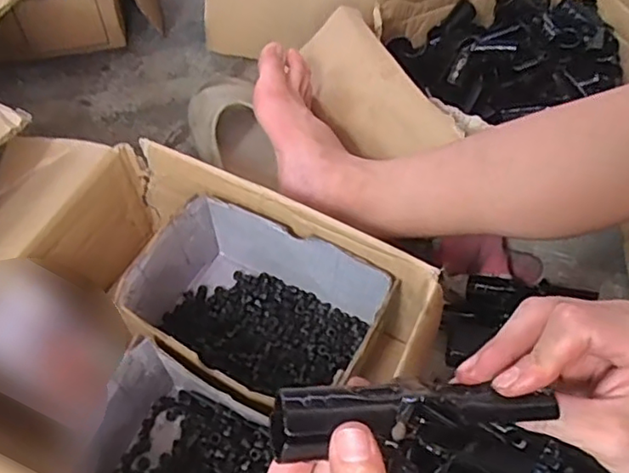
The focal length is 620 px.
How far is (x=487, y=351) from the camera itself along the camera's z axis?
11.70 inches

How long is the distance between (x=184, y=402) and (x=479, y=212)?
1.047ft

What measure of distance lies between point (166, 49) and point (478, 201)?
55.4 cm

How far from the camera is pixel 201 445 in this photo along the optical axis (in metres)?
0.529

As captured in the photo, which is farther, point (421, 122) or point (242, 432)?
point (421, 122)

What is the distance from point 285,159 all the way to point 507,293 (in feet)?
0.870

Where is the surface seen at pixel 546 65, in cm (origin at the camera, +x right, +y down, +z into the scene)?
(28.4, -21.0, 75.4)

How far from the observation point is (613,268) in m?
0.668

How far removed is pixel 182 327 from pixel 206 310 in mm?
35

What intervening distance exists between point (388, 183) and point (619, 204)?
19.8 cm

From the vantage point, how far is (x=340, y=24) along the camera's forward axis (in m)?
0.714

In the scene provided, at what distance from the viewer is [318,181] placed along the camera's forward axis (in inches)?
23.83

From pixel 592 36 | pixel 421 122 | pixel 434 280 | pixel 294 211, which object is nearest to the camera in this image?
pixel 434 280

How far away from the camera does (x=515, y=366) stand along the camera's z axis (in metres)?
0.286

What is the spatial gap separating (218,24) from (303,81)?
25.0 centimetres

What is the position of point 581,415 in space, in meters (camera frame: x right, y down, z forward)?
(0.125, 0.083, 0.287)

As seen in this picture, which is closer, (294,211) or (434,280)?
(434,280)

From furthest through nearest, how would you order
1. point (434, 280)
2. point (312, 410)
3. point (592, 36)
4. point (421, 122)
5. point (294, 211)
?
point (592, 36)
point (421, 122)
point (294, 211)
point (434, 280)
point (312, 410)

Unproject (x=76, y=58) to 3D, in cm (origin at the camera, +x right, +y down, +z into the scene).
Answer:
(-33.8, -25.4, 87.6)

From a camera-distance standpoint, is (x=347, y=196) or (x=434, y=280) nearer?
(x=434, y=280)

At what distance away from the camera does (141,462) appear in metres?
0.534

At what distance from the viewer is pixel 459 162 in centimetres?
55.2

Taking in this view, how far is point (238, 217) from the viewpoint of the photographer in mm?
585
